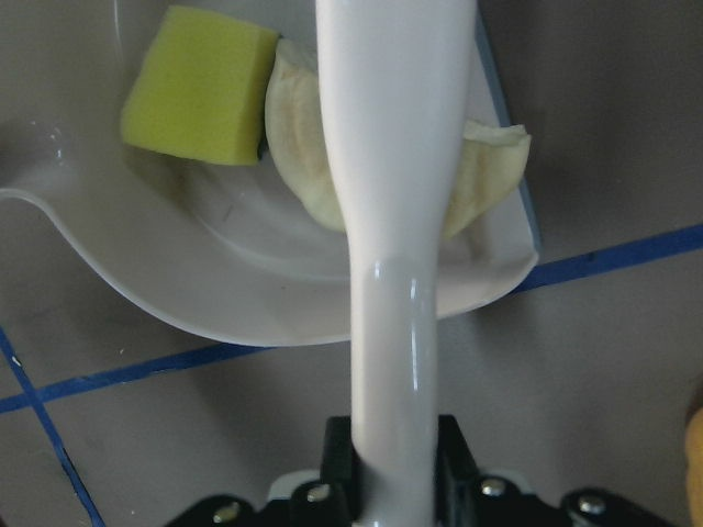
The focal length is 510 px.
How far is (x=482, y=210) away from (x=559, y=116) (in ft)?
0.165

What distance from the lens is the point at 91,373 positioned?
11.78 inches

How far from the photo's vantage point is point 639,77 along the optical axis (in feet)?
0.602

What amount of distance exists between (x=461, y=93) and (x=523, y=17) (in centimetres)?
7.9

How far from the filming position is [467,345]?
23.4cm

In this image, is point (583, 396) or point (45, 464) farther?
point (45, 464)

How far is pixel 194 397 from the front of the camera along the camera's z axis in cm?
28.5

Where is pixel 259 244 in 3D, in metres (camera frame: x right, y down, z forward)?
(-0.044, -0.010, 0.242)

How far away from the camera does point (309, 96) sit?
0.175m

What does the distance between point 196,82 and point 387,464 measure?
0.160m

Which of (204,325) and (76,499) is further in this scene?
(76,499)

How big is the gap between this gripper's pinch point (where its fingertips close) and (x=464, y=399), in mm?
92

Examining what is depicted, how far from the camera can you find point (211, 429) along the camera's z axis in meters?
0.289

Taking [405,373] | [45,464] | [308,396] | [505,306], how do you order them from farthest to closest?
[45,464]
[308,396]
[505,306]
[405,373]

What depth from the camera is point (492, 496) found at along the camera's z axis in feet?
0.362

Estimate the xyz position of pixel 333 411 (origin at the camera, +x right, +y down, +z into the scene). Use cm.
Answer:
(-1.0, 7.6, 26.4)

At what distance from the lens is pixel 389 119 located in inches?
5.04

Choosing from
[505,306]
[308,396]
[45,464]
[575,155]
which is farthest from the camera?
[45,464]

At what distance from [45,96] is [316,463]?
0.233 m

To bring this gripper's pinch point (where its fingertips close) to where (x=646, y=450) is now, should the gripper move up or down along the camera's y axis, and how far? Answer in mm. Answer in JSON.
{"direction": "down", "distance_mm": 25}

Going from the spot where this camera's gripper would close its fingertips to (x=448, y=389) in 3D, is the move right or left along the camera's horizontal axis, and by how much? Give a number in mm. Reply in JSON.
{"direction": "right", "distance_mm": 34}

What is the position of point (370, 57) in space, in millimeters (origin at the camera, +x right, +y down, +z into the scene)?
(4, -51, 126)

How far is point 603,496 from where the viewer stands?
0.105 metres

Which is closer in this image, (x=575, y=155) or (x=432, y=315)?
(x=432, y=315)

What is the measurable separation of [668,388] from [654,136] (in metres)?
0.106

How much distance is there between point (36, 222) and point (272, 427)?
0.554 feet

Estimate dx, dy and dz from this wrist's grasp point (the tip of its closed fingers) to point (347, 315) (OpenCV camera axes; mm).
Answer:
(-15, -36, 64)
